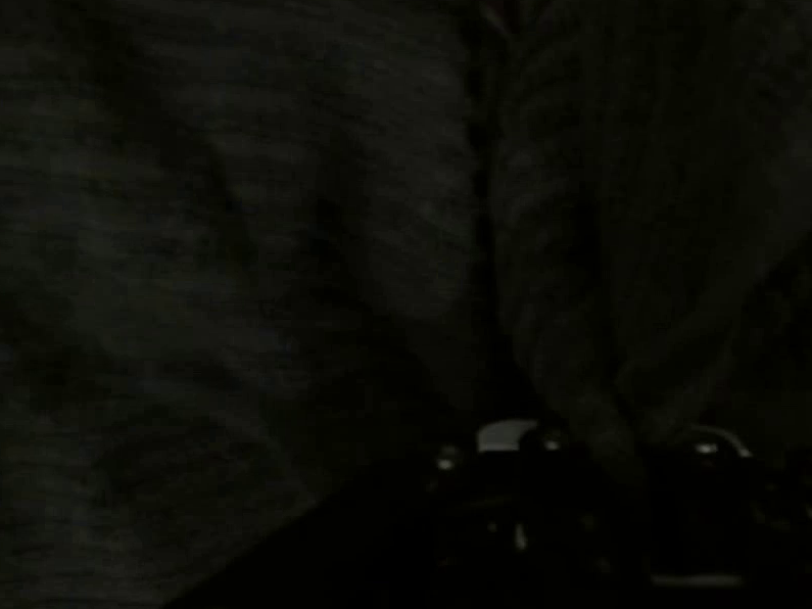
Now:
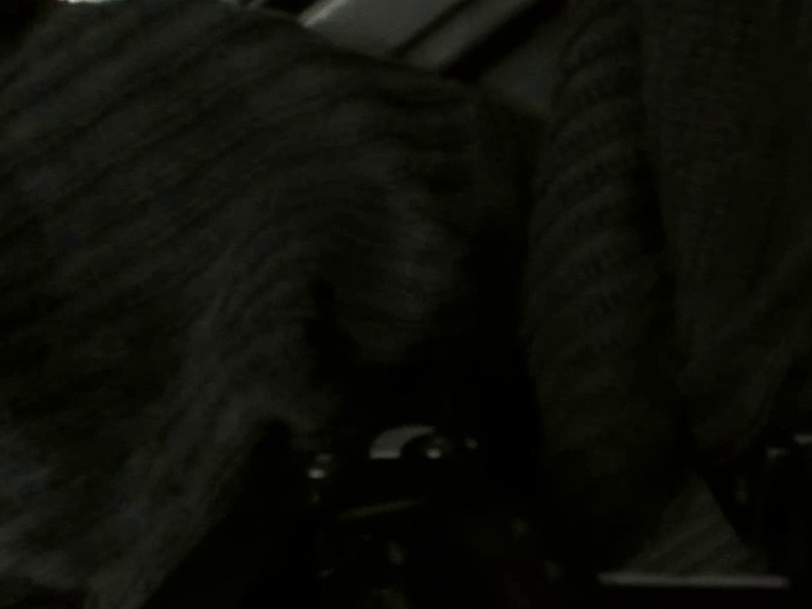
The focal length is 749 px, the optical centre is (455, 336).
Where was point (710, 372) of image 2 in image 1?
moved
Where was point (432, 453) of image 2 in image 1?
on the gripper
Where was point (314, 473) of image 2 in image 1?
on the gripper
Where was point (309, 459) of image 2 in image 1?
on the gripper
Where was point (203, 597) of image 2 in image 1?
on the gripper
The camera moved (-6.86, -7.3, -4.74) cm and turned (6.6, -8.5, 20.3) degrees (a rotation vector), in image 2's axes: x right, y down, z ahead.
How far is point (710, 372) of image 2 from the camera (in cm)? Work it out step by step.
Same point in image 1: it moved, so can't triangulate
Depth ≈ 12.8 cm
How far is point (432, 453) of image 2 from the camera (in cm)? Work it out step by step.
Same point in image 1: it moves with the camera, so can't triangulate
Depth ≈ 12.3 cm
